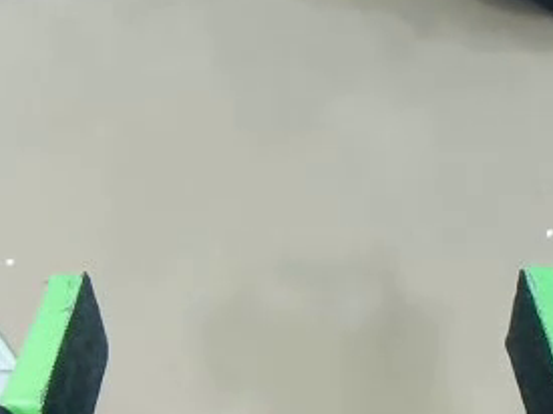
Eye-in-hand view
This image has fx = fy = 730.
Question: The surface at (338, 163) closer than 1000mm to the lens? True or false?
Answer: true

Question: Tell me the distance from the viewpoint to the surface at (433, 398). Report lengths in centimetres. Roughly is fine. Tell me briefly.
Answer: Along the camera's viewing axis, the surface at (433, 398) is 52cm out.

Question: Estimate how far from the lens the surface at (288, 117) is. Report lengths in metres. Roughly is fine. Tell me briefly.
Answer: The surface at (288, 117) lies at roughly 0.56m from the camera.

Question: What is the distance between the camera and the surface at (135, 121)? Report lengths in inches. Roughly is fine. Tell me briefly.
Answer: Measured from the camera, the surface at (135, 121) is 23in away.

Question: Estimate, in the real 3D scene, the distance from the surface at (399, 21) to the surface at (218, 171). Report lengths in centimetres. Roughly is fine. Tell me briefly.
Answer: The distance from the surface at (399, 21) to the surface at (218, 171) is 19cm.

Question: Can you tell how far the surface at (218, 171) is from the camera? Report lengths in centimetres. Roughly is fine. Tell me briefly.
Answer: From where the picture was taken, the surface at (218, 171) is about 56cm away.

